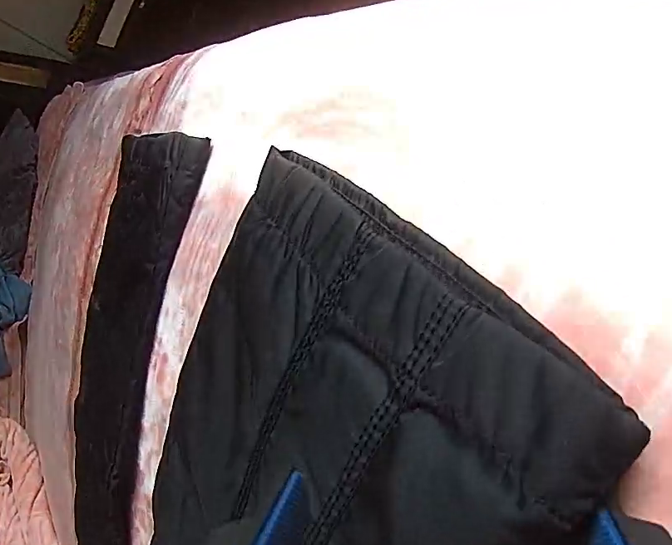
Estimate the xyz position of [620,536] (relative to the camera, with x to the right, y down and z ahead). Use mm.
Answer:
(50, 47, 73)

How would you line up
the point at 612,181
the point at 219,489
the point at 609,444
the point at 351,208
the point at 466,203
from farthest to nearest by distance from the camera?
1. the point at 219,489
2. the point at 351,208
3. the point at 466,203
4. the point at 612,181
5. the point at 609,444

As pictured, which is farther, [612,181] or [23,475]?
[23,475]

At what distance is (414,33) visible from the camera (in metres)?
0.181

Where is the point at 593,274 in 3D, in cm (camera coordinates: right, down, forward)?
(5.7, -0.1, 10.4)

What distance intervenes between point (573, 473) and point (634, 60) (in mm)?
104

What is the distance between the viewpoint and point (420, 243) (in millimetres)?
137

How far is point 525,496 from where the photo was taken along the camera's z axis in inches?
3.58

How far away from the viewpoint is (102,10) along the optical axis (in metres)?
1.333

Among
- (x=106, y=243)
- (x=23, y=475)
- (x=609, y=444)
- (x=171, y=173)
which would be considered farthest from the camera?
(x=23, y=475)

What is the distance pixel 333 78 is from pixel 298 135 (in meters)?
0.030

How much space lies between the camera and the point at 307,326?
0.526 ft

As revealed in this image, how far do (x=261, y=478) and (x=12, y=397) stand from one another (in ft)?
5.278

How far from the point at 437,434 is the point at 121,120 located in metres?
0.617

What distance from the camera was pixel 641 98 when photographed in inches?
4.16

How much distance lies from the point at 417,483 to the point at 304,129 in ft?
0.532

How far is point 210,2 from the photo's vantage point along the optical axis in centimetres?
148.5

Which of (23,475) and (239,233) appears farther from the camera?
(23,475)

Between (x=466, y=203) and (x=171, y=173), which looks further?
(x=171, y=173)

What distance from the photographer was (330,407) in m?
0.142

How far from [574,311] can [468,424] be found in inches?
1.38

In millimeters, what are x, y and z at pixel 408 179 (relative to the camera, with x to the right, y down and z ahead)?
(22, -30, 160)

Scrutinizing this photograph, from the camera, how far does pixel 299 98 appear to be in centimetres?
23.6
